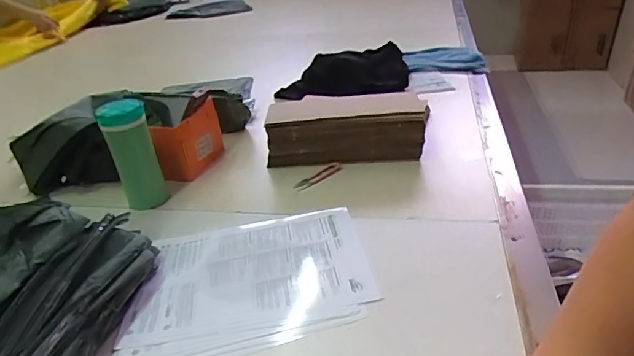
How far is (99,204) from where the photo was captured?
833 mm

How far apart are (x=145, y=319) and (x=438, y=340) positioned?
362 mm

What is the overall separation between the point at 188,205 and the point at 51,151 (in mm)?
287

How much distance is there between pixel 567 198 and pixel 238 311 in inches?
58.08

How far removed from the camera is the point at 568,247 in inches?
63.32

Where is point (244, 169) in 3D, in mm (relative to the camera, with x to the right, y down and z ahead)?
(-142, -17, 892)

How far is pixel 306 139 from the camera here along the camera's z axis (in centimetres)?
85.6

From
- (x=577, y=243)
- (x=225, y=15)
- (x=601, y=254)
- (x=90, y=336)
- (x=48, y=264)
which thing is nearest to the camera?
(x=601, y=254)

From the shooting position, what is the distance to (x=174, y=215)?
0.776 metres

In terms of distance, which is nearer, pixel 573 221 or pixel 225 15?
pixel 573 221

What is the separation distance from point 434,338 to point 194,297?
0.308 meters

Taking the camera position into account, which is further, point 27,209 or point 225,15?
point 225,15

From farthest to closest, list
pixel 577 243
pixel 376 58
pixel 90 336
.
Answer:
pixel 577 243
pixel 376 58
pixel 90 336

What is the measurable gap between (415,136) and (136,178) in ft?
1.710

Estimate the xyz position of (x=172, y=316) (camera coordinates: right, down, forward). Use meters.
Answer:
(-0.184, 0.177, 0.579)

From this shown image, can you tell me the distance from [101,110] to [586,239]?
1.619m

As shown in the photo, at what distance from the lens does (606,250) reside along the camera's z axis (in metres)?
0.354

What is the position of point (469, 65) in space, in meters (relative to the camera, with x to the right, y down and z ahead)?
(0.480, -0.356, 1.432)

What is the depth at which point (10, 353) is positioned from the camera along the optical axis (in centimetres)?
47.5

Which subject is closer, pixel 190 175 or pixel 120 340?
pixel 120 340

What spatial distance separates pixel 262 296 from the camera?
0.596 meters

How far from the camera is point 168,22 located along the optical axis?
2223 mm

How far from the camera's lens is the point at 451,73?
1394 mm
